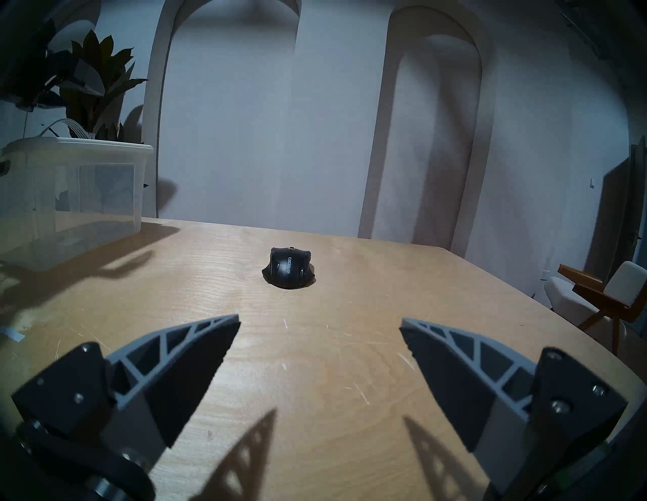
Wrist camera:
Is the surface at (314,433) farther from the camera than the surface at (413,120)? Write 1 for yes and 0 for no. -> 0
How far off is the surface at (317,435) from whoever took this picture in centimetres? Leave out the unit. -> 13.5
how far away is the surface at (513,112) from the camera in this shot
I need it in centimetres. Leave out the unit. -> 141.7
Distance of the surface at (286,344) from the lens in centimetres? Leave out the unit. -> 21.6
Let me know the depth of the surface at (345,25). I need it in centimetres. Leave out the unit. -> 118.3
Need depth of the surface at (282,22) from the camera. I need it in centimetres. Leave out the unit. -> 129.3
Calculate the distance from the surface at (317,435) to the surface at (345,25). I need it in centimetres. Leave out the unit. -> 171.5
